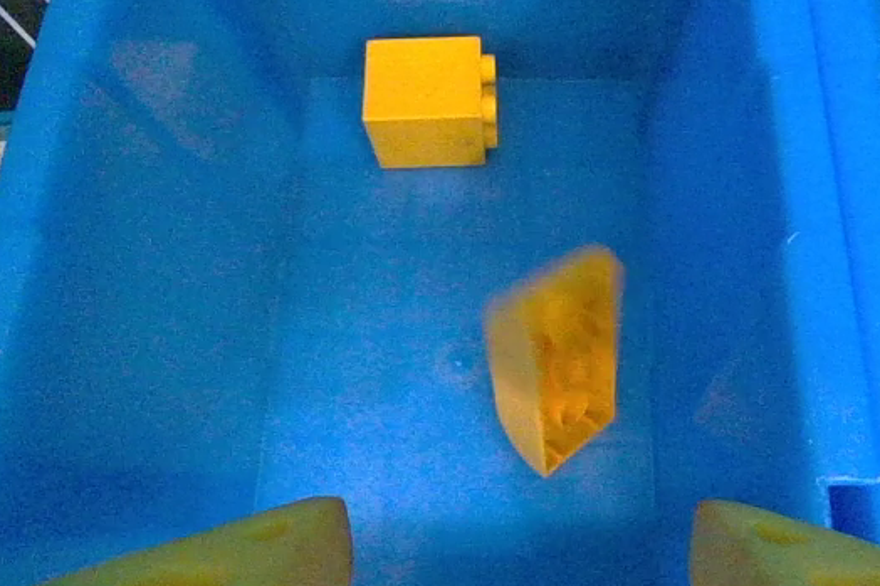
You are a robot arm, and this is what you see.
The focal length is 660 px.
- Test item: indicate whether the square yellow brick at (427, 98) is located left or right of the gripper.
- Left.
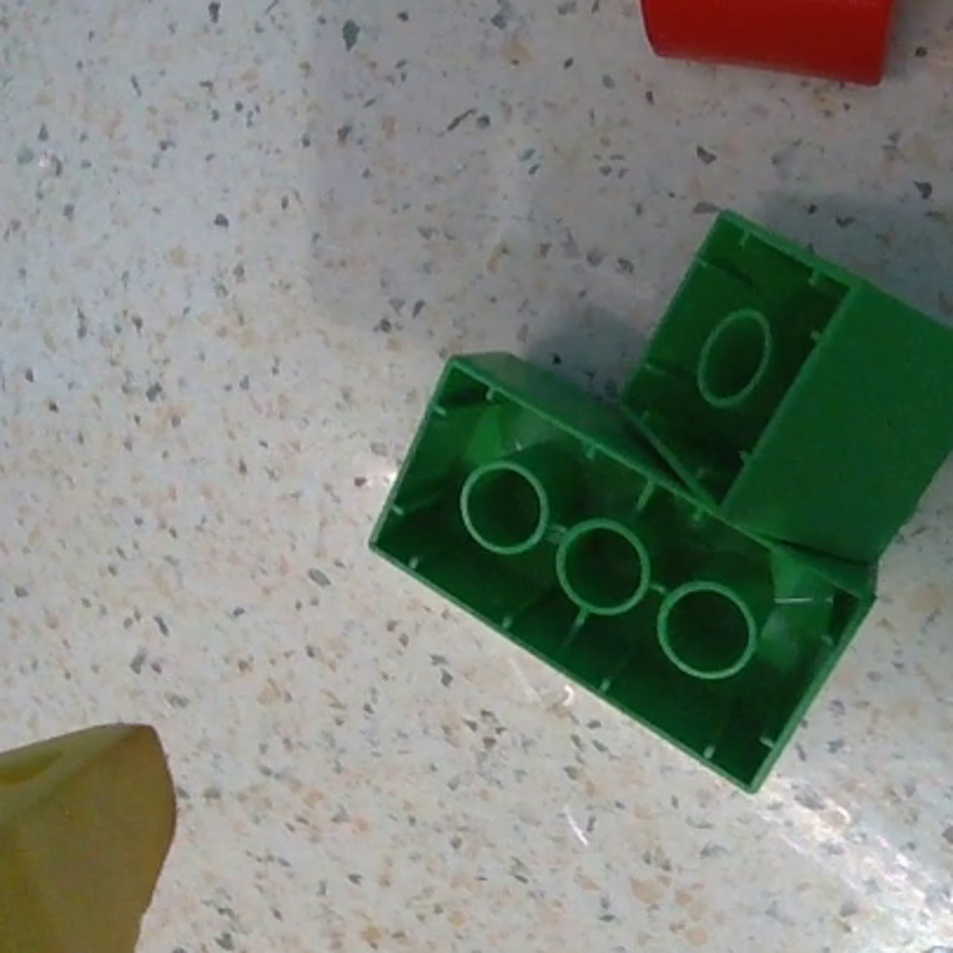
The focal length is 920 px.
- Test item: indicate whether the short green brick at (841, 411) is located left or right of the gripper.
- Right.
